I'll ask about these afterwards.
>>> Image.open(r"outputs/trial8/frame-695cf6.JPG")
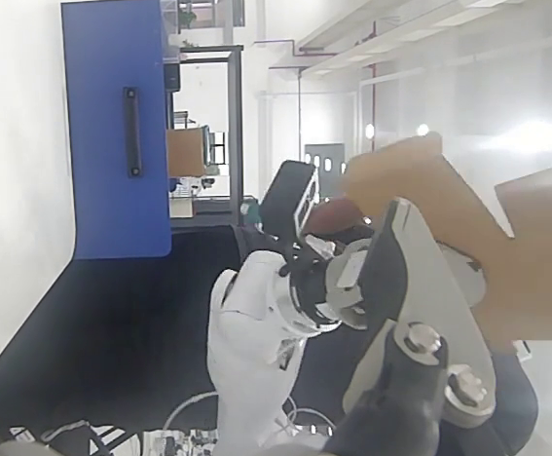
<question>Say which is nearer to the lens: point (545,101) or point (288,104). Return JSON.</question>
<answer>{"estimate": "point (545,101)"}</answer>
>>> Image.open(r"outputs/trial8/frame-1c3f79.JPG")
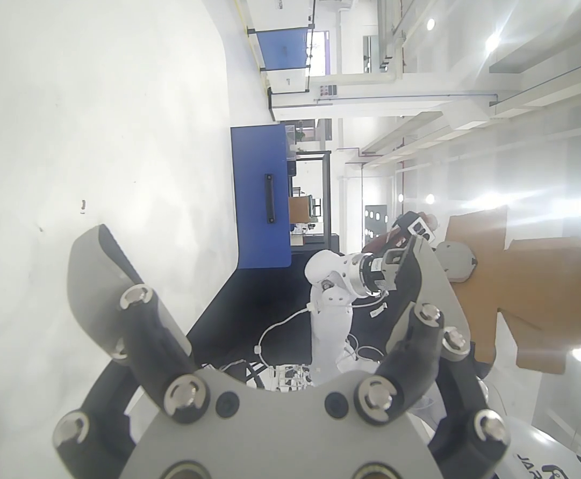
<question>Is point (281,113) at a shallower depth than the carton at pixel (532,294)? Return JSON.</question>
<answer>{"estimate": false}</answer>
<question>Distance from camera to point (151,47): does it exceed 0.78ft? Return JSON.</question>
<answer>{"estimate": true}</answer>
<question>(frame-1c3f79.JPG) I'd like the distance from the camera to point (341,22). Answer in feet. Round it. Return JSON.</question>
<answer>{"estimate_ft": 18}</answer>
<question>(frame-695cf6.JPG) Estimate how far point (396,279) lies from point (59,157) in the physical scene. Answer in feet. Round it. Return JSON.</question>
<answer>{"estimate_ft": 2}</answer>
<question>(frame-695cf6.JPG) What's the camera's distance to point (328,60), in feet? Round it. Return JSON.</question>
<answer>{"estimate_ft": 25}</answer>
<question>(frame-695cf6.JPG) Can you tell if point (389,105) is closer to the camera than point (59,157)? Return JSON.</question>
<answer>{"estimate": false}</answer>
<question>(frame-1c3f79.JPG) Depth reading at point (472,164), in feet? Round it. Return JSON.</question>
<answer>{"estimate_ft": 19}</answer>
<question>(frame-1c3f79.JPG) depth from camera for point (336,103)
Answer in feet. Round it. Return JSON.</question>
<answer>{"estimate_ft": 19}</answer>
